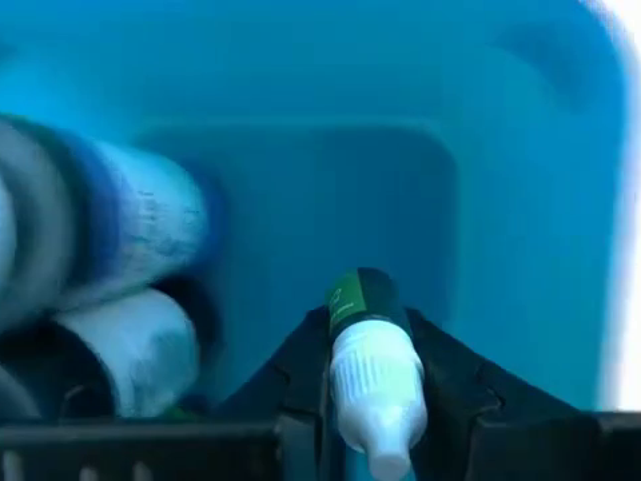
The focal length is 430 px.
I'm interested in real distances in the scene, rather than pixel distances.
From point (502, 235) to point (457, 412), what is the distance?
0.077 m

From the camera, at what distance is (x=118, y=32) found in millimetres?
126

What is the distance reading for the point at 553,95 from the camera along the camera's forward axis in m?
0.120

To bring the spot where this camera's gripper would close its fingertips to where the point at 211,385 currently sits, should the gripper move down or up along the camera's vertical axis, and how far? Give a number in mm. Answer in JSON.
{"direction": "down", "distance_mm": 26}

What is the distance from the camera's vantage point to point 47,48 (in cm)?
12.9

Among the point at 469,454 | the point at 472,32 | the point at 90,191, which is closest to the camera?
the point at 469,454

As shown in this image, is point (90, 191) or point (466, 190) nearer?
point (90, 191)

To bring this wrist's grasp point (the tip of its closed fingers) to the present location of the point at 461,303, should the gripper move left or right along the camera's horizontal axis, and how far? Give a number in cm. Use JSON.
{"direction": "right", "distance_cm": 3.3}

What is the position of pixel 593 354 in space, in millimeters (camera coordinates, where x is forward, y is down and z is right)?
(126, 34, 80)

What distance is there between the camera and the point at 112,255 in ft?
0.289

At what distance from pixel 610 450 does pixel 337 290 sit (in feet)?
0.249

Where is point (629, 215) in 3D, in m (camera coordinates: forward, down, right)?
(0.125, -0.007, 0.090)

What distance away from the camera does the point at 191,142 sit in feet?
0.436

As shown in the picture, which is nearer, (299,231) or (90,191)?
(90,191)

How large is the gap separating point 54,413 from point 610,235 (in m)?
0.142

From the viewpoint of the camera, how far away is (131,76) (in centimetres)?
13.0

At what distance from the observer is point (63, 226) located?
75mm

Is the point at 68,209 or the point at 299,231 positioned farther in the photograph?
the point at 299,231

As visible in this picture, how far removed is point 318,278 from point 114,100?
84mm

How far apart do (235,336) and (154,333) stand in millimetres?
36

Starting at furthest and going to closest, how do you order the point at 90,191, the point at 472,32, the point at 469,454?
the point at 472,32 > the point at 90,191 > the point at 469,454

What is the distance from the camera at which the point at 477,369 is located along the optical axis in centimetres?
7.1

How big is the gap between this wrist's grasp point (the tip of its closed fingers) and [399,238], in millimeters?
33

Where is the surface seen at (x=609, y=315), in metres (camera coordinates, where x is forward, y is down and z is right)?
(0.127, 0.022, 0.085)

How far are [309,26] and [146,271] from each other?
0.080 meters

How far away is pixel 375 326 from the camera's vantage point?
0.081m

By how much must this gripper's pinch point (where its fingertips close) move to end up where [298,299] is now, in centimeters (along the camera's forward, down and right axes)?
(2.4, -0.2, -1.6)
